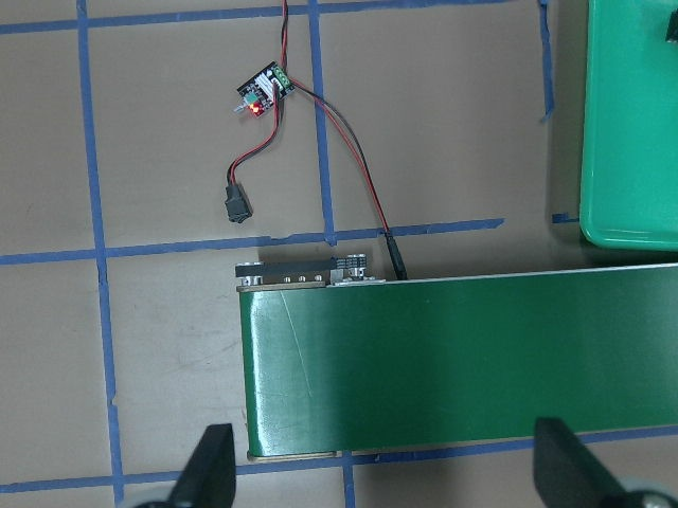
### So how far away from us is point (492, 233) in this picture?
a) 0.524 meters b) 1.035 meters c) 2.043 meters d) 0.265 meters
a

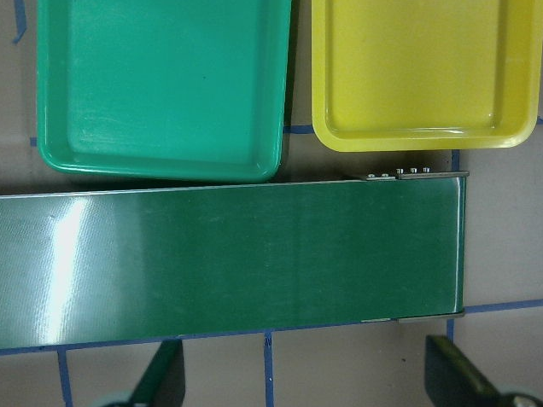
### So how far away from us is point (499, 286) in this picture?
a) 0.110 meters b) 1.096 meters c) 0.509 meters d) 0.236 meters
c

